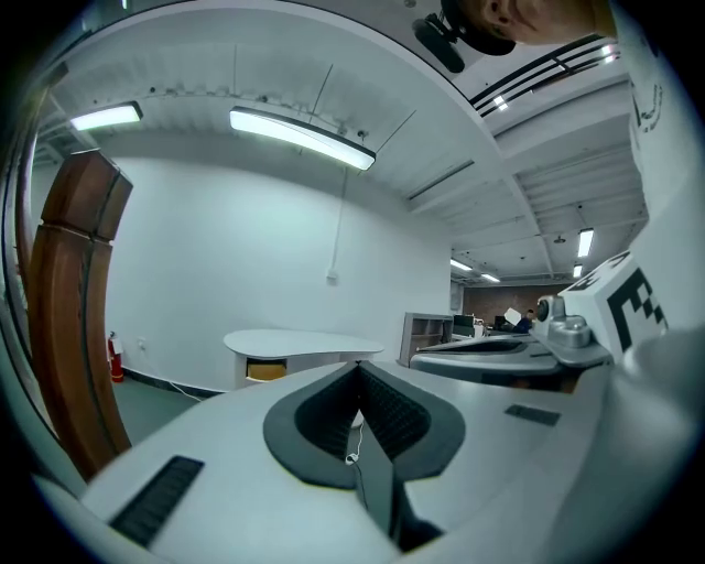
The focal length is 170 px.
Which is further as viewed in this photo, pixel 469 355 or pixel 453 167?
pixel 453 167

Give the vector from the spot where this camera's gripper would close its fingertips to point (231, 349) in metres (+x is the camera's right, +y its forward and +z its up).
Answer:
(-0.676, 0.638, -0.324)

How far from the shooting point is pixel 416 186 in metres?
1.859

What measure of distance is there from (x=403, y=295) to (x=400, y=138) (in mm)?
1703

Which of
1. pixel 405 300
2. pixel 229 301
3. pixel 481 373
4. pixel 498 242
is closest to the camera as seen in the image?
pixel 481 373

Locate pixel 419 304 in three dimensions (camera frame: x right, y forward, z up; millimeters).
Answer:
(861, 2115, -317)

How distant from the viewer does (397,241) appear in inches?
78.74

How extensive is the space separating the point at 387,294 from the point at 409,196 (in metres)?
1.397

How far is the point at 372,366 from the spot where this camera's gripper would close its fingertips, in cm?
1.2

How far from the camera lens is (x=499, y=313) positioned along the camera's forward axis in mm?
4743

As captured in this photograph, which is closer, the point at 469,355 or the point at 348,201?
the point at 469,355

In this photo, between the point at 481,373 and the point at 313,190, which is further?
the point at 313,190

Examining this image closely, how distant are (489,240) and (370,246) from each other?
2701 millimetres

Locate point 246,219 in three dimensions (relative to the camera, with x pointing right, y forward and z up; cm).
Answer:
(-97.7, 129.7, 55.3)

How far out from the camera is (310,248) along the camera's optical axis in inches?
60.78

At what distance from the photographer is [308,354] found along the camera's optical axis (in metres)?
0.956

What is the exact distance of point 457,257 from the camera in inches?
150.25

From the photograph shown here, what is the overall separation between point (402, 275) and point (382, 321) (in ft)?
1.998

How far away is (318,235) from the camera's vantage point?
5.202 ft

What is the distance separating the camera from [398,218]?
6.664 feet

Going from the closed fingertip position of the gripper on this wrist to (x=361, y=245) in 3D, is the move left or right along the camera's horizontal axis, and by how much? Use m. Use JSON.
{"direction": "right", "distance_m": 0.073}

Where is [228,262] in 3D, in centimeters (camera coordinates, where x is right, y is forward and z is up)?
(-108.3, 122.7, 15.6)

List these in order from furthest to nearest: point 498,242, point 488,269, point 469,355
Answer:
point 488,269
point 498,242
point 469,355

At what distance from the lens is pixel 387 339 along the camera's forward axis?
1873mm

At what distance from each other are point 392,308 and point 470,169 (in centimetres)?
176.1

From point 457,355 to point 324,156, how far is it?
211.2 cm

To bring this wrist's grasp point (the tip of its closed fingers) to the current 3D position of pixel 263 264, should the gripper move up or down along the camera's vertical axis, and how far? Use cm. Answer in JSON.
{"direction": "up", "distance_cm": 19.4}
